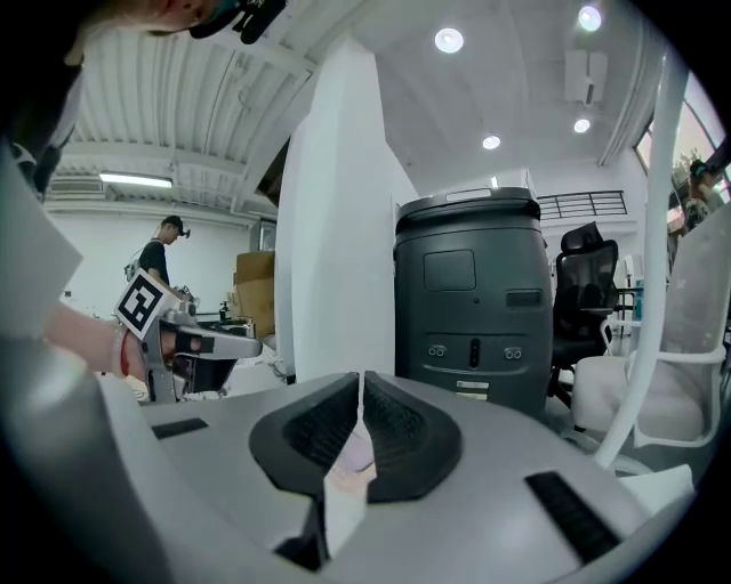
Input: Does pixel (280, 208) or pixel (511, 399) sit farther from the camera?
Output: Pixel (280, 208), by depth.
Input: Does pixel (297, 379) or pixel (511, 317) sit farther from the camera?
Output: Pixel (297, 379), by depth.
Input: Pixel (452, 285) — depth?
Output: Estimated at 497 mm.
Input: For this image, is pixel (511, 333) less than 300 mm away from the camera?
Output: No
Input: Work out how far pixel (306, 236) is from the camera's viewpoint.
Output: I'd say 440 mm.
